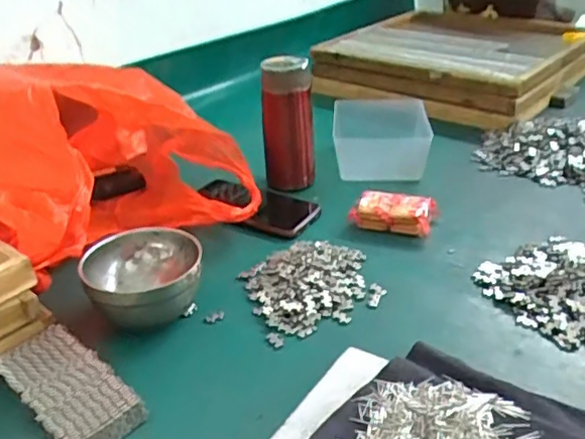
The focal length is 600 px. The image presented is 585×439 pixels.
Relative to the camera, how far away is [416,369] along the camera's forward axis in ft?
1.56

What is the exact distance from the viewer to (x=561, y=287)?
21.64 inches

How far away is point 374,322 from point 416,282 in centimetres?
7.4

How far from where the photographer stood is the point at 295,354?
0.52m

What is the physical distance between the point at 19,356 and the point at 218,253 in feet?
0.70

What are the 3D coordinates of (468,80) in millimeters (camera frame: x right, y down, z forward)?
(255, -203, 876)

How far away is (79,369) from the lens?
48.3 centimetres

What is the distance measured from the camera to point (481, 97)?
0.89 m

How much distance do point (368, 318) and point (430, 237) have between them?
0.14 meters

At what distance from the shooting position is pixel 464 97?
0.89 meters

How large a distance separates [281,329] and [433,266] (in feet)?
0.60

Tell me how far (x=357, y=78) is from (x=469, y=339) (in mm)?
589

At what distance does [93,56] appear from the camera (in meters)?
2.15

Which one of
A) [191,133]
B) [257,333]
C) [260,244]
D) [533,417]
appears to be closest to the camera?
[533,417]

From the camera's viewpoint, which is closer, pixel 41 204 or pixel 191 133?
pixel 41 204

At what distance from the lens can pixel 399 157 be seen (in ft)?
2.49

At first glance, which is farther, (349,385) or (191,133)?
(191,133)

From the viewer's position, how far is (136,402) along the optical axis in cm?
45.2

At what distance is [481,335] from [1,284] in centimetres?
41.0

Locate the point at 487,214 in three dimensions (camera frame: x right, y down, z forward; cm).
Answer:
(22.3, -0.5, 68.9)

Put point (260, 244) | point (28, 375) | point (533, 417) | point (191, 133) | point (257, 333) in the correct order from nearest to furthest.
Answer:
point (533, 417), point (28, 375), point (257, 333), point (260, 244), point (191, 133)

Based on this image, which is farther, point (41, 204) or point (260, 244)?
point (260, 244)

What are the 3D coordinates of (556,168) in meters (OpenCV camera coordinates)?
(0.332, -0.064, 0.760)
